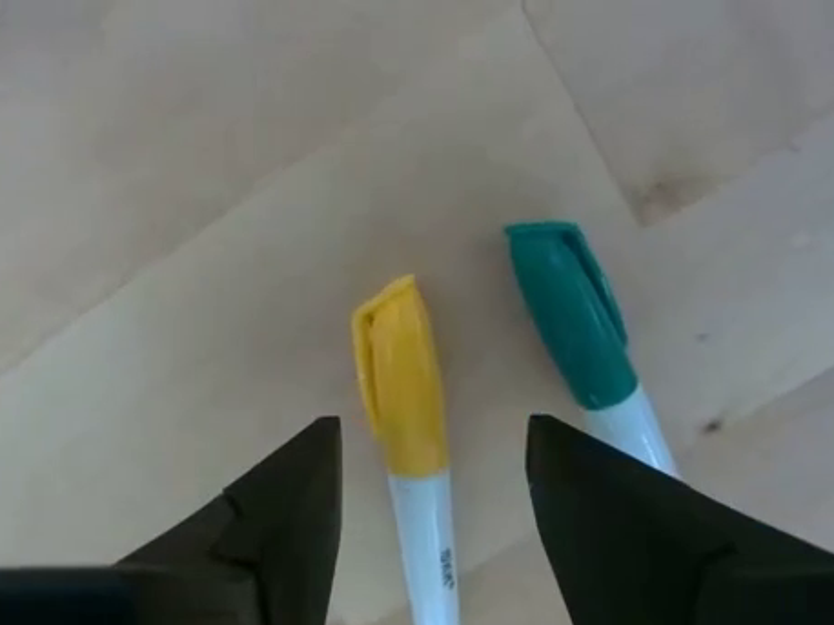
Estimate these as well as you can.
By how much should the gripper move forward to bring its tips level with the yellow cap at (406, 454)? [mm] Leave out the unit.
7
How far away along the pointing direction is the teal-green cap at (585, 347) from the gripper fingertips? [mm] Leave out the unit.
8
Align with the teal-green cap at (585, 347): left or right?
right
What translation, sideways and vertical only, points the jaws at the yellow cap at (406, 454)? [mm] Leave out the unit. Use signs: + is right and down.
[-4, 8]
